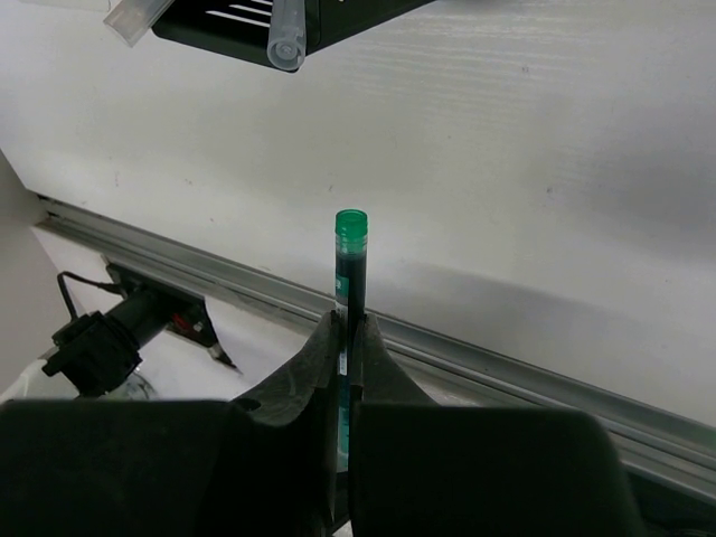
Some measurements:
Q: Can you see whether the green-capped pen at column 350, row 263 or point column 516, row 317 is farther from the camera?
A: Point column 516, row 317
Q: At what distance from the camera does point column 226, row 17 appear? Round it.
A: 15 centimeters
Q: So how far is point column 294, row 256 from the green-capped pen at column 350, row 263? Round it.
A: 26 centimeters
